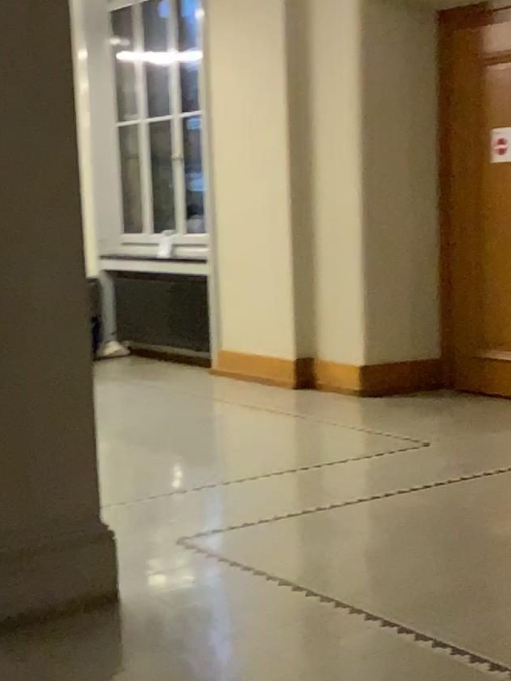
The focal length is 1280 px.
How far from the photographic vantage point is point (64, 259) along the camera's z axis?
14.2ft

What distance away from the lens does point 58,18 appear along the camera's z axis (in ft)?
13.8

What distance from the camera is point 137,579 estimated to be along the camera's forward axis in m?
4.73

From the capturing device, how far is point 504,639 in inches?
155

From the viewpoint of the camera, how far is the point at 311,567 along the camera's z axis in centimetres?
477

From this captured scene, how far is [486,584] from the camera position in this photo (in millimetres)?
4476

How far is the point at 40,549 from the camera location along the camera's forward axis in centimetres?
430

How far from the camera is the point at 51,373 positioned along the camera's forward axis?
4327 millimetres

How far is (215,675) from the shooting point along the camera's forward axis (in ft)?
12.3
